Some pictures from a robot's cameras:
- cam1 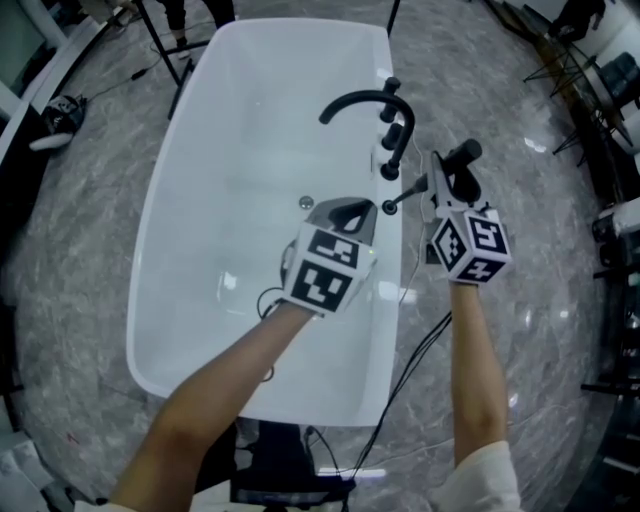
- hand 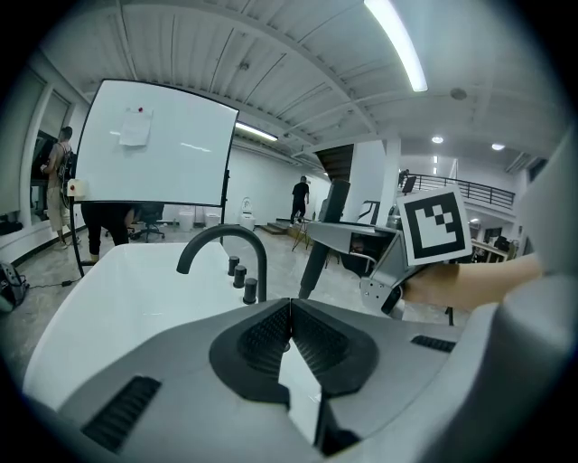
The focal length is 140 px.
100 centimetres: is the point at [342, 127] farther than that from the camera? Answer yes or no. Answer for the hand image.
yes

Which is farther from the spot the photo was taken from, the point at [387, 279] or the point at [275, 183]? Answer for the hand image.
the point at [275, 183]

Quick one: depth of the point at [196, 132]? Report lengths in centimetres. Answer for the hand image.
about 82 centimetres

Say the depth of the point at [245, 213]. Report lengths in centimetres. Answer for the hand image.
about 434 centimetres

